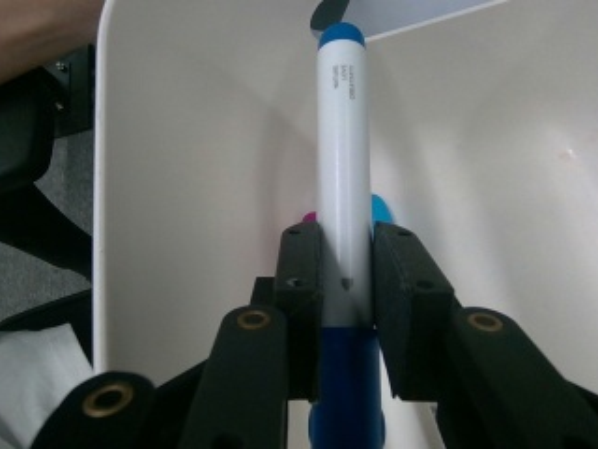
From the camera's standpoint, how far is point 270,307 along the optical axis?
0.074m

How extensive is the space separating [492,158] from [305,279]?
16.5 cm

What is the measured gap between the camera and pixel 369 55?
0.156 meters

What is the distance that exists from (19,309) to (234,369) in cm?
120.1

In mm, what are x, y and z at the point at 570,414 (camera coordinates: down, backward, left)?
(23, -49, -33)

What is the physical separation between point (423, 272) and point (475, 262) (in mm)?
130

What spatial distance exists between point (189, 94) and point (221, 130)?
0.020 meters

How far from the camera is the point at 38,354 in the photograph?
331mm

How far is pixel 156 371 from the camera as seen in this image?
7.0 cm

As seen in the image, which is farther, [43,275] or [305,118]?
[43,275]

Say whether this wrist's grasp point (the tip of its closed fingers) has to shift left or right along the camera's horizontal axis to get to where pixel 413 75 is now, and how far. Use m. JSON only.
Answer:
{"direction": "right", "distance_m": 0.039}

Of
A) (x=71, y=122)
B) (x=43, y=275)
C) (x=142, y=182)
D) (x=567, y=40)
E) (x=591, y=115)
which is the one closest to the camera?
(x=142, y=182)

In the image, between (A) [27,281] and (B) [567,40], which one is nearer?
(B) [567,40]

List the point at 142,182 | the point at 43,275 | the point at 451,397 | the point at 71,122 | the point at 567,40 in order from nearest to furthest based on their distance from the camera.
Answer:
the point at 451,397
the point at 142,182
the point at 567,40
the point at 43,275
the point at 71,122

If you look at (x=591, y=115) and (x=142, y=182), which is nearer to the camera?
(x=142, y=182)

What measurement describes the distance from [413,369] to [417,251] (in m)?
0.025

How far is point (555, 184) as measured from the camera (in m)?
0.197

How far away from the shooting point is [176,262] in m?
0.101

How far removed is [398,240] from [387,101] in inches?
4.35

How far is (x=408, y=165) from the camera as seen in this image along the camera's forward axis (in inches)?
8.38

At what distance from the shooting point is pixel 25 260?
1062mm

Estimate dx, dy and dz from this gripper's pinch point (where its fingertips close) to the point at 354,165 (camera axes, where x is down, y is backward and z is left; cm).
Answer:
(-2.3, -0.2, -0.5)

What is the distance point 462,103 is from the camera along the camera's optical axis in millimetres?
194

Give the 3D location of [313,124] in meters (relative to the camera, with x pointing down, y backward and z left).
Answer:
(-0.048, -0.195, -0.007)

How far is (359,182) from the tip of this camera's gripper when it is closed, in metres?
0.019

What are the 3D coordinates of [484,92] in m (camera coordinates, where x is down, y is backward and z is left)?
(-0.062, -0.189, -0.087)

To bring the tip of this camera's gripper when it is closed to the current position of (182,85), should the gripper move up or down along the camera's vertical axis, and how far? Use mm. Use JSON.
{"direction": "up", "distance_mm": 48}
